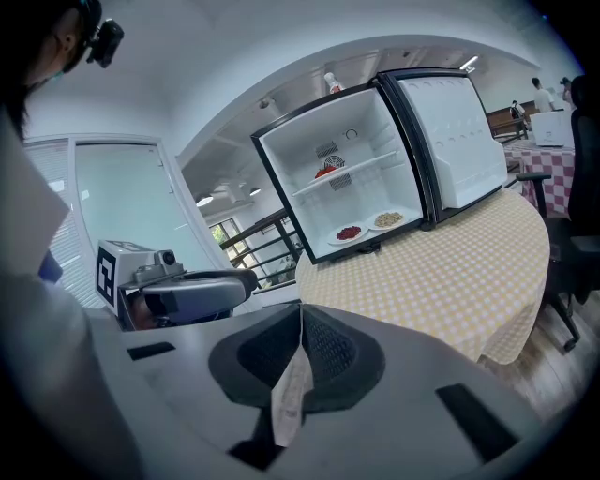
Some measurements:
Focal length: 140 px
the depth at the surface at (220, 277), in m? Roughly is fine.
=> 0.11
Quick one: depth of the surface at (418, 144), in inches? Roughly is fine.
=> 11
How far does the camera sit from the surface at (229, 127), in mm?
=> 2706
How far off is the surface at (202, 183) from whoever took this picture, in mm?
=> 3257
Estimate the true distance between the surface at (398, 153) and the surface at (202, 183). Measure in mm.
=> 4300
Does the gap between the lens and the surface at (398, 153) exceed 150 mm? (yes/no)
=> Yes
